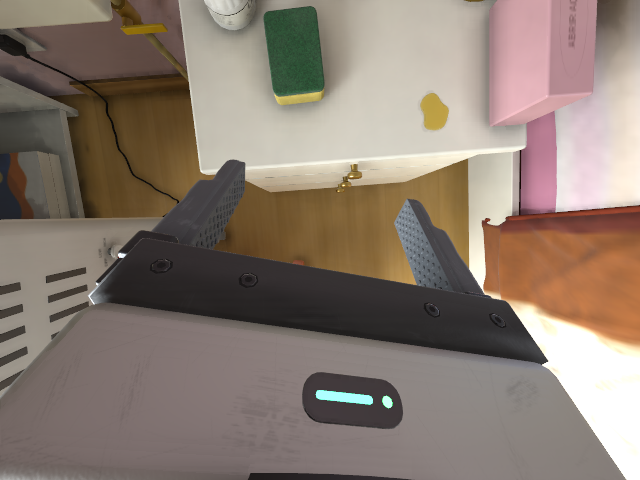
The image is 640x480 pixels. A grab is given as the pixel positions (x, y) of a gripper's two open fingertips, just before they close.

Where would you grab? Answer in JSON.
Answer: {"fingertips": [[263, 67], [328, 59]]}

